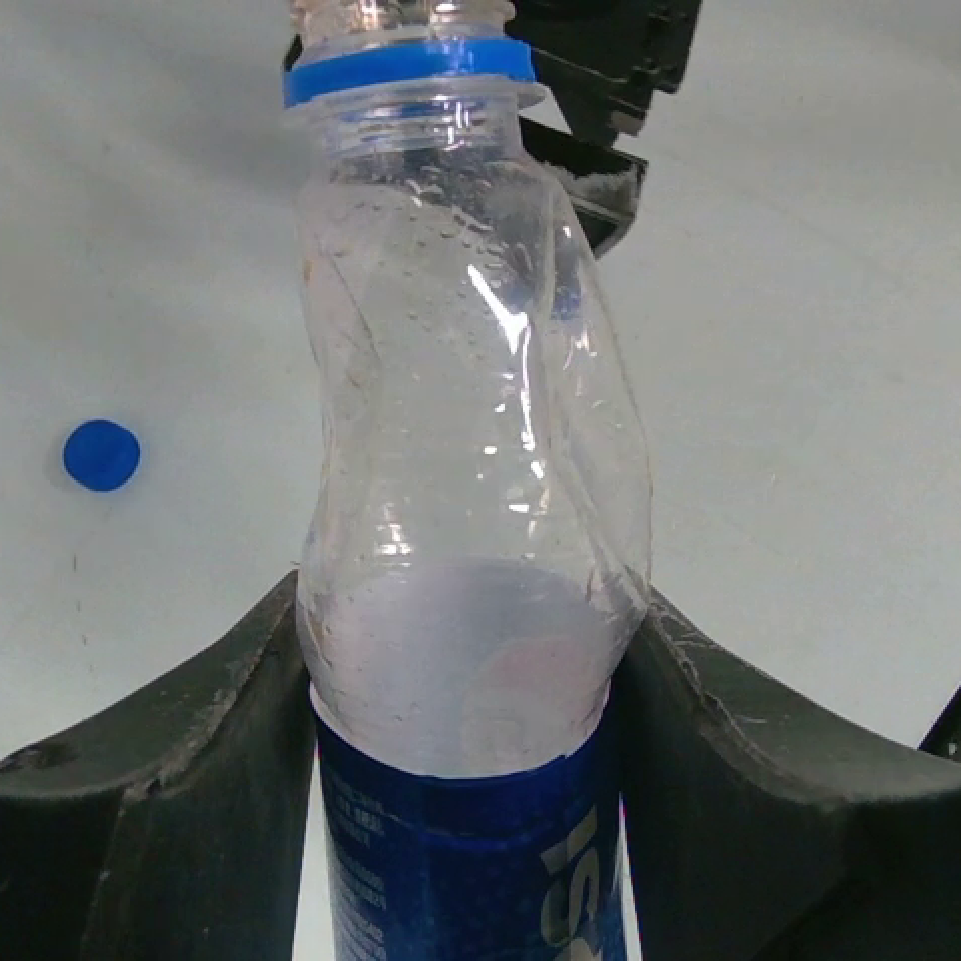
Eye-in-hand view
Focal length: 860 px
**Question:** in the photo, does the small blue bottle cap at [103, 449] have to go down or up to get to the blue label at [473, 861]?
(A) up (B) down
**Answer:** B

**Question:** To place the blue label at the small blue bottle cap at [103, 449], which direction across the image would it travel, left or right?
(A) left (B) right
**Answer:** A

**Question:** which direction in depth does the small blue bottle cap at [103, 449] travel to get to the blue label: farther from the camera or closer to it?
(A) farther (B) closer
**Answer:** B

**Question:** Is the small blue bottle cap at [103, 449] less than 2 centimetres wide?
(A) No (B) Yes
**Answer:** A

